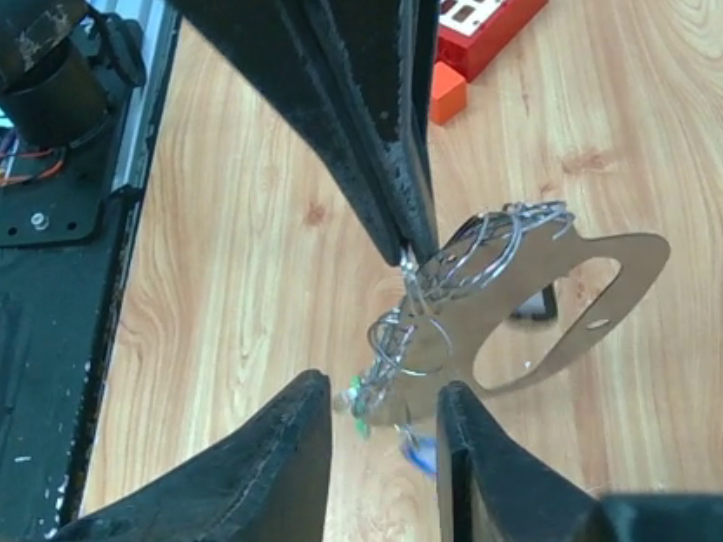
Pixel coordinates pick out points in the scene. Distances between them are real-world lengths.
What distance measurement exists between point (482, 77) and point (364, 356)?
0.22m

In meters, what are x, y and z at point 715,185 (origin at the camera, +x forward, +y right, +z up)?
(0.429, 0.210, 0.051)

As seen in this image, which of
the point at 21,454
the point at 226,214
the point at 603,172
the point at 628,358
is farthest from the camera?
the point at 226,214

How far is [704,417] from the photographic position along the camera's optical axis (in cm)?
36.0

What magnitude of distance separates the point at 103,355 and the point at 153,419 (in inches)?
2.39

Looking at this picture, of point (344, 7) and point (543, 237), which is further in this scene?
point (543, 237)

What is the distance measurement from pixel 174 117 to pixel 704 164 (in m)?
0.35

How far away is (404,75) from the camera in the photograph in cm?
13.5

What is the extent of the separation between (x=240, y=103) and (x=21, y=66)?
0.14m

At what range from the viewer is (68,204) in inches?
19.54

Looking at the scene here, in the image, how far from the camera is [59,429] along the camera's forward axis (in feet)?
1.38

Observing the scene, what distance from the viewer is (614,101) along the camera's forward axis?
0.47 m

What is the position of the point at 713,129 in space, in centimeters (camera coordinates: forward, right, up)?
(45.0, 21.8, 8.8)

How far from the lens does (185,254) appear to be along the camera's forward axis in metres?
0.47

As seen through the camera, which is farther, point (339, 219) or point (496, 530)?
point (339, 219)

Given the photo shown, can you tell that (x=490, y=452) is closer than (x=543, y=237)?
Yes

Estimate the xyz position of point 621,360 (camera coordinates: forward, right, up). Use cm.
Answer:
(38.3, 13.7, -4.7)

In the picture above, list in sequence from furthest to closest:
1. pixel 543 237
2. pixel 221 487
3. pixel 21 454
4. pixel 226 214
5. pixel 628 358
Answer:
1. pixel 226 214
2. pixel 21 454
3. pixel 628 358
4. pixel 543 237
5. pixel 221 487

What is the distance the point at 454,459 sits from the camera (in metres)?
0.10

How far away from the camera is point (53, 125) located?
0.50m

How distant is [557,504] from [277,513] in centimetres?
3.6

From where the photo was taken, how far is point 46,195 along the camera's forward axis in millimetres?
503

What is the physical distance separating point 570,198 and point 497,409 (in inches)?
5.55
